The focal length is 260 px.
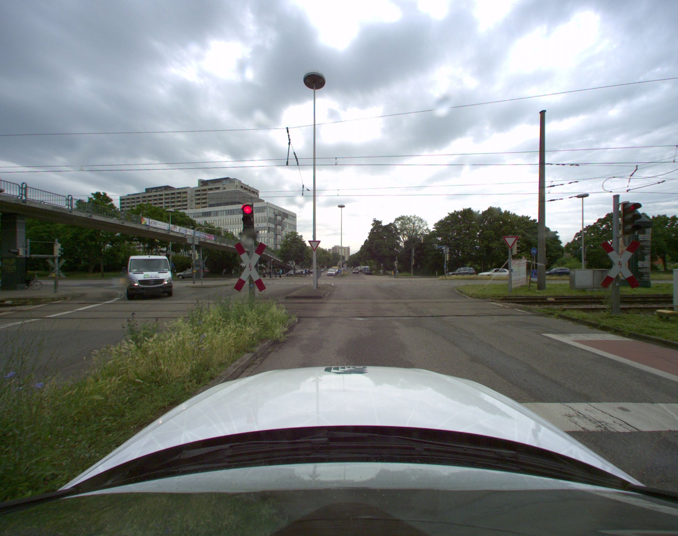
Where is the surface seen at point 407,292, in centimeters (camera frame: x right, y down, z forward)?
(415, 145, 1568)

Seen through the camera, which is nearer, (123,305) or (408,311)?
(408,311)

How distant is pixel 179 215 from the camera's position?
194ft

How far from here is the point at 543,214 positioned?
15653 mm

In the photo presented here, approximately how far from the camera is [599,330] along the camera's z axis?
6178mm

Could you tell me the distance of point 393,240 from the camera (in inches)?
2548

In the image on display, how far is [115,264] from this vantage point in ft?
215

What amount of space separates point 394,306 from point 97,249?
6163 cm

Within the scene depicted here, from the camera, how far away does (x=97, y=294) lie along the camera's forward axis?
16.1m

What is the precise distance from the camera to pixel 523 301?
11841 mm

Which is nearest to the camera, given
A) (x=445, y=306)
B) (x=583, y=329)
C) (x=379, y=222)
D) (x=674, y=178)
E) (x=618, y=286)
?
(x=583, y=329)

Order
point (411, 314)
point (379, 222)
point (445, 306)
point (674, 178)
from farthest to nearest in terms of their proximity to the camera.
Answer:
point (379, 222) → point (674, 178) → point (445, 306) → point (411, 314)

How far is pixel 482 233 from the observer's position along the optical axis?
167ft

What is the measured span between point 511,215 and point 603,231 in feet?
67.6

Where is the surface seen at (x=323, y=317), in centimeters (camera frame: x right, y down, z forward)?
(-48, 153, 821)

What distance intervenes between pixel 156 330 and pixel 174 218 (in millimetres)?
59714

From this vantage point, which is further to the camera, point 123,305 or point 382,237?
point 382,237

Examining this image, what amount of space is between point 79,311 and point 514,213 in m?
64.7

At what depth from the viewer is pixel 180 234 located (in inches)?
1256

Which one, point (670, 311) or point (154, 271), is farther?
point (154, 271)

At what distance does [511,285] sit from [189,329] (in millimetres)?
16967

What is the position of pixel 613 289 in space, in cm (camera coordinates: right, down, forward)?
(1693, 131, 1578)

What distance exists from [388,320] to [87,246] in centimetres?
6524
